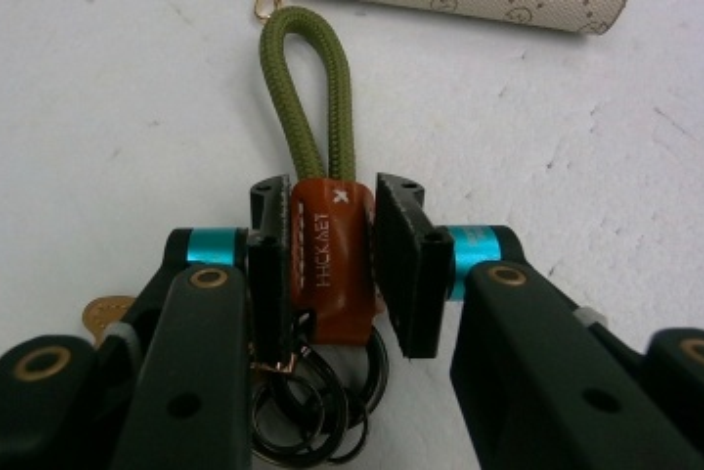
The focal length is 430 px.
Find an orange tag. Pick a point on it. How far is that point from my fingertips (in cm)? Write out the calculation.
Where the fingertips would meet: at (332, 259), depth ≈ 11.2 cm
Orange tag: at (331, 202), depth ≈ 9.5 cm
Forward = object depth − fingertip depth = 9.5 − 11.2 = -1.7 cm
Right of the fingertips ≈ -0.2 cm
Down from the fingertips ≈ -1.4 cm
Straight-line distance = √(forward² + right² + down²) = √((-1.7)² + (-0.2)² + (-1.4)²) = 2.2 cm
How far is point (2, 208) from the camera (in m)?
0.115
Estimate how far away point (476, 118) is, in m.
0.129
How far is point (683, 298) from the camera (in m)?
0.108
